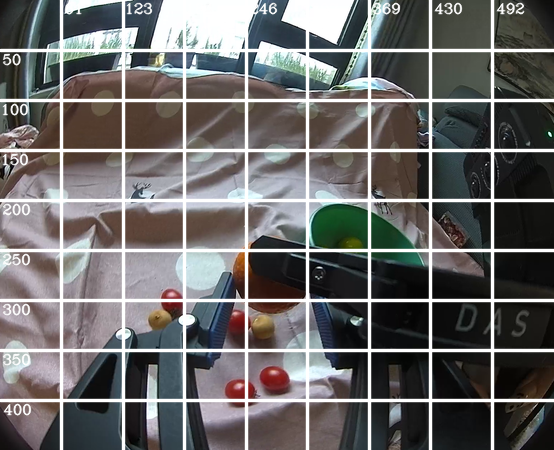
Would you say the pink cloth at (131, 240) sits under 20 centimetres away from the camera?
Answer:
no
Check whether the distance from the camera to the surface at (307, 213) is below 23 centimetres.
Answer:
no
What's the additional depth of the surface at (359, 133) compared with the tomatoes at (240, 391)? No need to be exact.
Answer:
Relative to the camera, the surface at (359, 133) is deeper than the tomatoes at (240, 391) by 45 centimetres.
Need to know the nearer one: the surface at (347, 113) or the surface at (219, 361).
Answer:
Of the surface at (347, 113) and the surface at (219, 361), nearest the camera position is the surface at (219, 361).
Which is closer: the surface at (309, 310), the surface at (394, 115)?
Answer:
Between the surface at (309, 310) and the surface at (394, 115), the lens is nearest to the surface at (309, 310).
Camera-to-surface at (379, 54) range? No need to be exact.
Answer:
The distance from the camera to the surface at (379, 54) is 88 centimetres.
